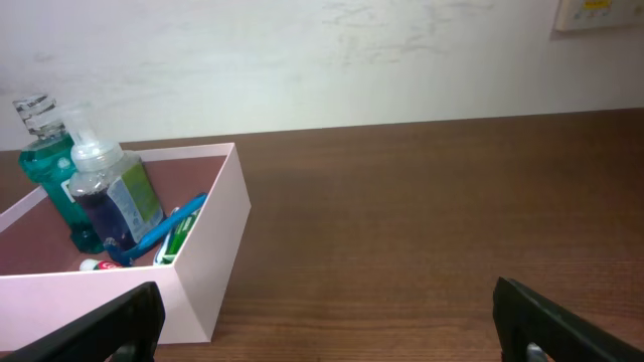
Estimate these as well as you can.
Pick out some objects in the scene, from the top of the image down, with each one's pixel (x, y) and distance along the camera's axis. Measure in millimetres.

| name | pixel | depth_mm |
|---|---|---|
| green mouthwash bottle | [46, 161] | 316 |
| clear pump bottle | [111, 184] | 318 |
| green toothpaste tube | [177, 239] | 346 |
| blue toothbrush | [127, 257] | 345 |
| red tube with white cap | [89, 263] | 334 |
| white box | [42, 290] | 227 |

